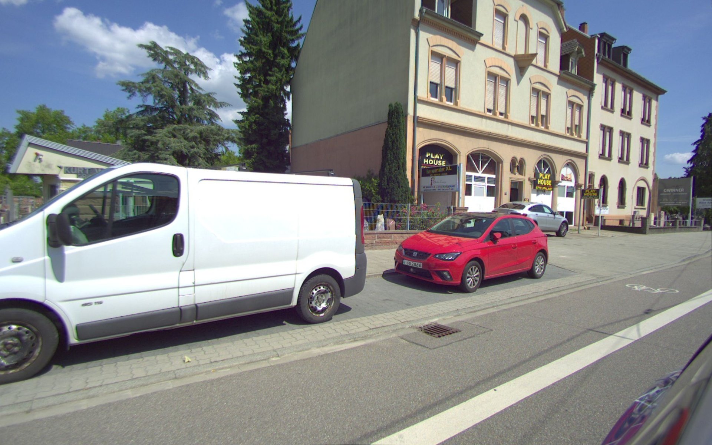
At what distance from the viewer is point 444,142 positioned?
55.9 ft

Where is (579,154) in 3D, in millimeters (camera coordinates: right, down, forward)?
(14780, -4000, 23857)

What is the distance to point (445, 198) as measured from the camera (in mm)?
18396

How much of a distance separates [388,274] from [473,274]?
190 centimetres

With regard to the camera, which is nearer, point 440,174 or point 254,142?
point 440,174

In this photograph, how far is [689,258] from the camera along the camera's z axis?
12641 mm

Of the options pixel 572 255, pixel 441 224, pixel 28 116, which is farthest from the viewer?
pixel 28 116

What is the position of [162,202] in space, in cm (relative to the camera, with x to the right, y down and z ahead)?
(-186, -15, 364)

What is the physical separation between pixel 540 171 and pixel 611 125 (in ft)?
32.3

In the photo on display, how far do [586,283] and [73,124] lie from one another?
9303 centimetres

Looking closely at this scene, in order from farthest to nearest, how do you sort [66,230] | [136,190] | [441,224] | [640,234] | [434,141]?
[640,234] > [434,141] > [441,224] > [136,190] > [66,230]

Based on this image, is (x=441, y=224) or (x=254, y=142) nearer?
(x=441, y=224)

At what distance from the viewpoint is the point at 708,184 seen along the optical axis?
54.7 m

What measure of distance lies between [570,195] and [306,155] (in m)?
17.3

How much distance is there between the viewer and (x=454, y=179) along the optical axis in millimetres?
14174

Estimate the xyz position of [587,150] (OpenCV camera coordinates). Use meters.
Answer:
(15.49, -4.24, 24.09)

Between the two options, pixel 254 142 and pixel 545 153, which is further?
pixel 254 142

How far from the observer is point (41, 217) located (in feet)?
10.5

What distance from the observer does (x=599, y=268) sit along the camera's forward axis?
9.79 metres

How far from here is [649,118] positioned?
99.0 feet

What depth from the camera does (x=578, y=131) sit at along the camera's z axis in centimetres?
2417

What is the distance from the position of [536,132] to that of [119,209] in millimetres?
22222

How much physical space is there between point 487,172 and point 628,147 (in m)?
17.1
